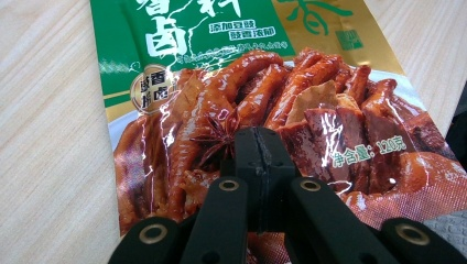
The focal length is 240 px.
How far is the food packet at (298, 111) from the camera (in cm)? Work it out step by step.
Real span: about 16.6 cm
Endpoints: (108, 117), (424, 108)
Span in pixels = sqrt((424 - 108)^2 + (117 - 108)^2) = 316 px
Distance from the camera = focal length * real span / span in pixels = 240 * 16.6 / 316 = 12.6 cm
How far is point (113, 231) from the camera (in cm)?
11.1
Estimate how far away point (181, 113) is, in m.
0.117
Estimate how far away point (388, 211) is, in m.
0.110
